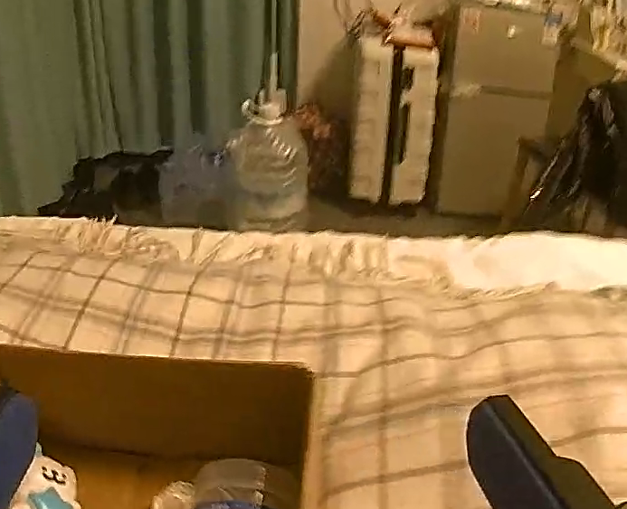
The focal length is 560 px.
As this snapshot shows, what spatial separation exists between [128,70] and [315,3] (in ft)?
2.756

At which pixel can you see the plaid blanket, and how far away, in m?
(481,354), 0.408 m

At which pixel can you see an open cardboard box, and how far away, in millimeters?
(156, 400), 341 millimeters

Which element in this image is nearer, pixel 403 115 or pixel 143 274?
pixel 143 274

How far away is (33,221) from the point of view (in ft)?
2.476

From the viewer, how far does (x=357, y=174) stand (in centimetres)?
199.1

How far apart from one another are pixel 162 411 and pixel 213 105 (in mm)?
2088

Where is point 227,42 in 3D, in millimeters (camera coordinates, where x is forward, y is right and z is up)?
(2173, -343, 879)

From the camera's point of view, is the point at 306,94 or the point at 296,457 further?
the point at 306,94

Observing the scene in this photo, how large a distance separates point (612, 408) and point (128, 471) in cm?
34.5

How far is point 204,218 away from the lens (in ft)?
6.210

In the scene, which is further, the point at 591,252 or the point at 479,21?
the point at 479,21

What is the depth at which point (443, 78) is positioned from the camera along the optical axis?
73.07 inches

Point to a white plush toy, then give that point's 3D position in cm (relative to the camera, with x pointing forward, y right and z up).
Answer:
(51,504), at (29.9, -16.1, -16.0)

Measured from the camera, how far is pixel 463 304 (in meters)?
0.515

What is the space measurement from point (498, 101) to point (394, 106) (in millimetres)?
382

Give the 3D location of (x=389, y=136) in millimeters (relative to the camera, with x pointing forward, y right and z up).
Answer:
(1907, 269, 409)

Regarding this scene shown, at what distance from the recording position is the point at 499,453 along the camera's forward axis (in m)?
0.098

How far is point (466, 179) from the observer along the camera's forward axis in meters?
1.999

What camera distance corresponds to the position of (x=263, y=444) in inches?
14.26
